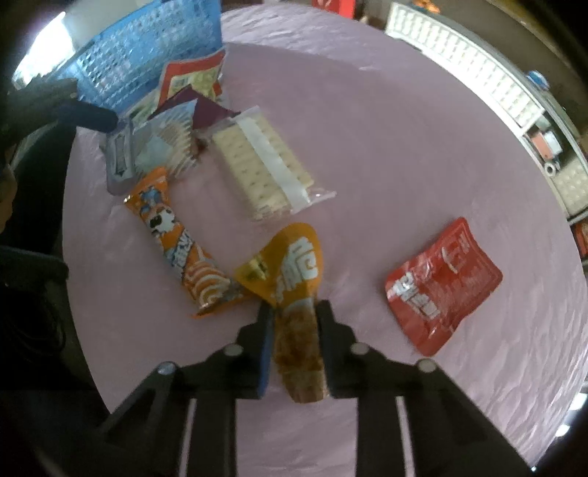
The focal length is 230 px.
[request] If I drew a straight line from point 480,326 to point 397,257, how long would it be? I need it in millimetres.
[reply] About 85 millimetres apart.
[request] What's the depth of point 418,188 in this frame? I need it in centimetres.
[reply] About 14.0 centimetres from the camera.
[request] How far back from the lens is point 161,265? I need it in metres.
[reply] 0.127 metres from the camera.
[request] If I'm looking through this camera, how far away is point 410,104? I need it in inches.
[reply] Roughly 6.6 inches.
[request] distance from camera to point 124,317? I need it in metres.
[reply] Looks like 0.118 metres.
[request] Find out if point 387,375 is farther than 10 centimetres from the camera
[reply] no
